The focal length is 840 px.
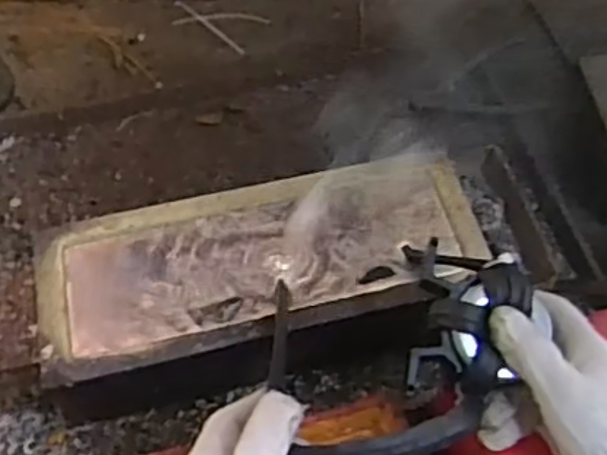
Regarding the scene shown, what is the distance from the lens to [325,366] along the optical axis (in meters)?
0.70

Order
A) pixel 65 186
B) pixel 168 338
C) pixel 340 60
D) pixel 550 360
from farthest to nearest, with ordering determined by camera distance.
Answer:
pixel 340 60
pixel 65 186
pixel 168 338
pixel 550 360

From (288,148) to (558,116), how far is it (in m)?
0.28

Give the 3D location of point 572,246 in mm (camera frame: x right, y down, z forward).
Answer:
(245, 17, 751)

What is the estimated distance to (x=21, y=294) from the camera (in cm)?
66.6

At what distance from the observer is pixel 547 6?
1.01 meters

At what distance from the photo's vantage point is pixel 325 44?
94.7 cm

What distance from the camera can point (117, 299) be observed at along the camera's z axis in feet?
2.13

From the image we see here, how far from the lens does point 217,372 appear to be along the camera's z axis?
0.68 m

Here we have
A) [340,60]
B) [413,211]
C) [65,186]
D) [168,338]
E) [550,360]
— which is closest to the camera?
[550,360]

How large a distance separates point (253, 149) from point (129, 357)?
28.9cm

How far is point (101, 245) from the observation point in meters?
0.68

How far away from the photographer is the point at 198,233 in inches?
26.80

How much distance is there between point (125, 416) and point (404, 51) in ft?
1.57

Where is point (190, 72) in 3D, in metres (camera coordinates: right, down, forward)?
(-0.123, -0.170, 0.931)

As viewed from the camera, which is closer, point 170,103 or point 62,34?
point 170,103

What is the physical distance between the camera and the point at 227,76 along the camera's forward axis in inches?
36.22

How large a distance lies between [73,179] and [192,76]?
18.0cm

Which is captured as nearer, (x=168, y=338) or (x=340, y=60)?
(x=168, y=338)

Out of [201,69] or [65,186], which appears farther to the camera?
[201,69]

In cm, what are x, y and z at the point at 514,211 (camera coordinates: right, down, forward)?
(17.9, -1.4, 70.3)

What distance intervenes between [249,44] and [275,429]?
23.19 inches

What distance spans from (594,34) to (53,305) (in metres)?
0.69
